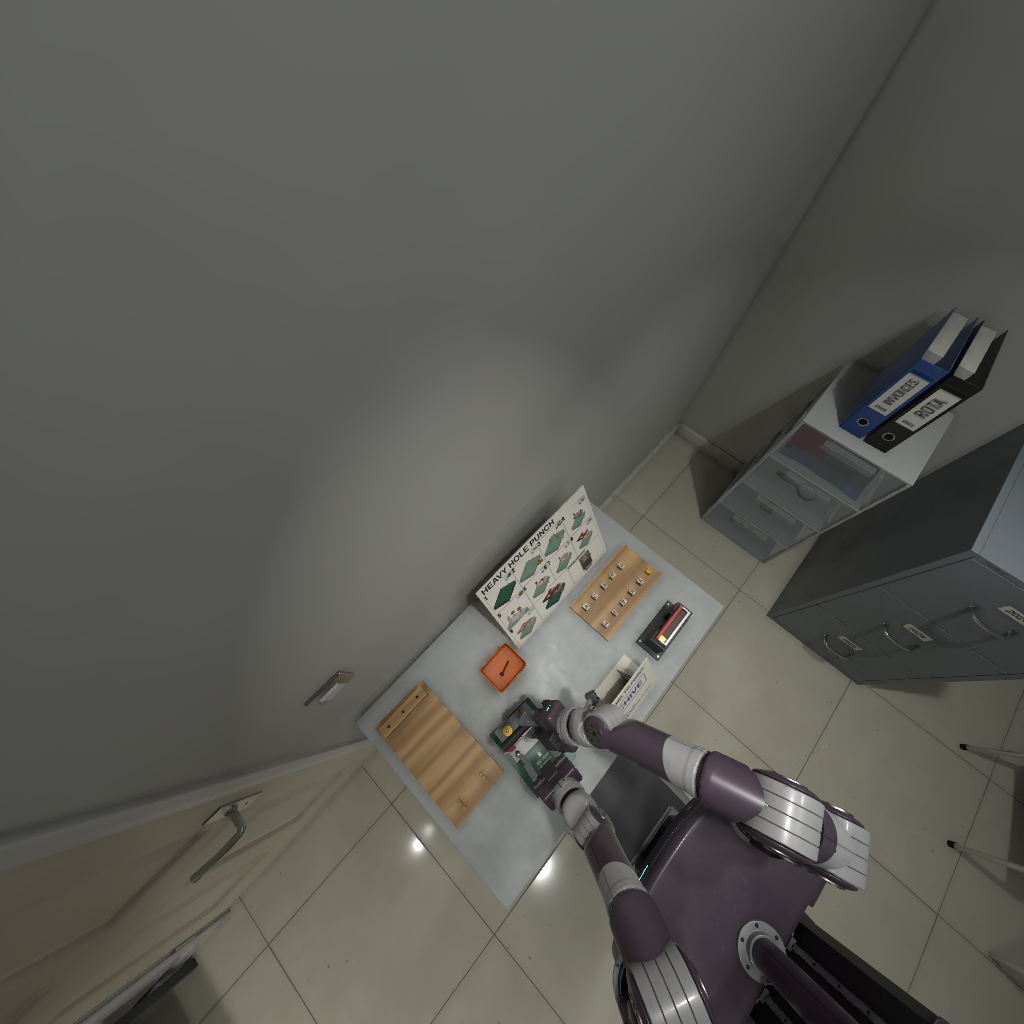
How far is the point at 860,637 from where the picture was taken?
167.0 cm

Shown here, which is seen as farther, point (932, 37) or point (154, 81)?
point (932, 37)

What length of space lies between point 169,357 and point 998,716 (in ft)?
10.08

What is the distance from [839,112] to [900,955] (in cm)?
274.1

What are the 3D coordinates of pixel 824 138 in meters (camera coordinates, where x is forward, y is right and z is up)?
(1.005, 0.770, 0.920)

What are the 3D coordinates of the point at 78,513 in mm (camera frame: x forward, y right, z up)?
(277, -294, -1)

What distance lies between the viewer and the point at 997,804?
5.613 ft

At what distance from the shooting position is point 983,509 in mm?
1203

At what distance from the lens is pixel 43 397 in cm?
22.6

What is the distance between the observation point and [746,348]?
71.85 inches

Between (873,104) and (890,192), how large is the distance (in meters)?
0.23

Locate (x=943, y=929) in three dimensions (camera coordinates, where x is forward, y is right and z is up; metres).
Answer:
(1.549, 1.640, -1.587)

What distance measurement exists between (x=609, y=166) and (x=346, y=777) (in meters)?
2.08

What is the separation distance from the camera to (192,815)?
74.8cm

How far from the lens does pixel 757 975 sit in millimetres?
751

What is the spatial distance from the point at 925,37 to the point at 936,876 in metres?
2.75

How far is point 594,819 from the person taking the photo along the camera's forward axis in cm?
77.3

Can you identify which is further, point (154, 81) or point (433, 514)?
point (433, 514)

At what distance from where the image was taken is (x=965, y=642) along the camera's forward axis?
4.392ft

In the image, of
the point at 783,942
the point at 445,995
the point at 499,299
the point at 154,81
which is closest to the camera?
the point at 154,81

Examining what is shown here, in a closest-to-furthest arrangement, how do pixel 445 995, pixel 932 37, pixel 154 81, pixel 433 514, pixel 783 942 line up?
1. pixel 154 81
2. pixel 433 514
3. pixel 783 942
4. pixel 932 37
5. pixel 445 995

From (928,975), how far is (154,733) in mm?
2630

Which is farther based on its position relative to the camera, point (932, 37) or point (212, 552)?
point (932, 37)
